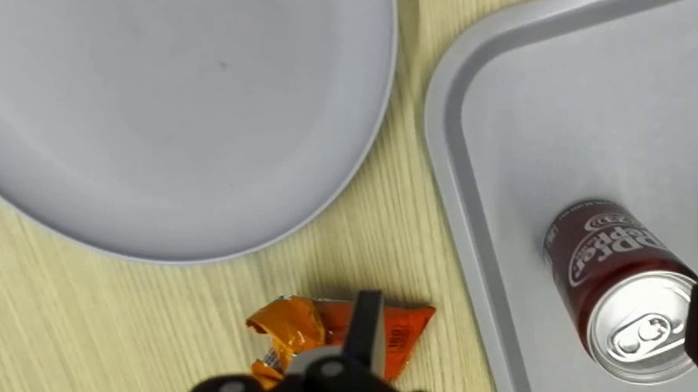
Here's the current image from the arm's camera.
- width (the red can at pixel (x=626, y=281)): 5cm.
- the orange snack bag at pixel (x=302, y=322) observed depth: 30cm.
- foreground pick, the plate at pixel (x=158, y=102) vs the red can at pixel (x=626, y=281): The red can.
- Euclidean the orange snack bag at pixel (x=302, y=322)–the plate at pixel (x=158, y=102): 15cm.
